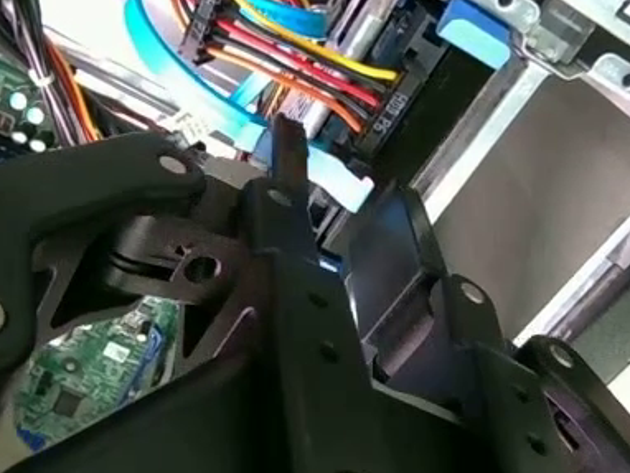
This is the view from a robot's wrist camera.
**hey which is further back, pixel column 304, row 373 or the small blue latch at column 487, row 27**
The small blue latch at column 487, row 27.

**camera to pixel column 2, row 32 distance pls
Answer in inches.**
8.8in.

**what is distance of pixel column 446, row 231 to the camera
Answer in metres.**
0.310m.

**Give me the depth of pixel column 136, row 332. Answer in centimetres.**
36.9cm.

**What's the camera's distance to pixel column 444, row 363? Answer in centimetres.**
10.7cm.

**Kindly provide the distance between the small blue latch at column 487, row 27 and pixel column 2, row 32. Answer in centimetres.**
17.1cm.

